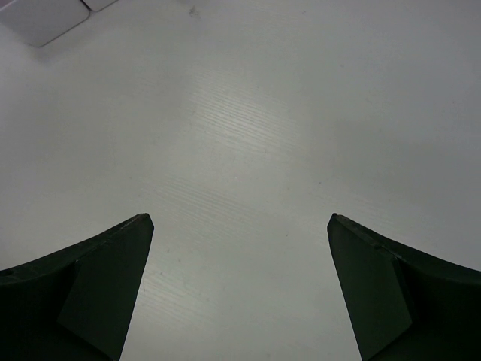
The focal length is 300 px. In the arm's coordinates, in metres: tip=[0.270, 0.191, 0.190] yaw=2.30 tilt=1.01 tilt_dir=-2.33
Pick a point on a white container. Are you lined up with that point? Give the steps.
White container: pixel (39, 20)
Spot straight below the gripper: (262, 222)
Gap right in the image ~ -0.276 m
Gap up in the image ~ 0.254 m
Image right, in the arm's axes = (cos(yaw), sin(yaw)) = (cos(2.30), sin(2.30)) = (-0.666, 0.746)
Image up, in the arm's axes = (-sin(yaw), cos(yaw)) = (-0.746, -0.666)
Move = gap right * image right + gap up * image up = -0.276 * (-0.666, 0.746) + 0.254 * (-0.746, -0.666) = (-0.006, -0.375) m
New position = tip + move = (0.270, 0.191) + (-0.006, -0.375) = (0.264, -0.184) m
Length of the move = sqrt((-0.006)**2 + (-0.375)**2) = 0.375 m
Lined up (within 0.02 m)? 0.375 >= 0.02, so no
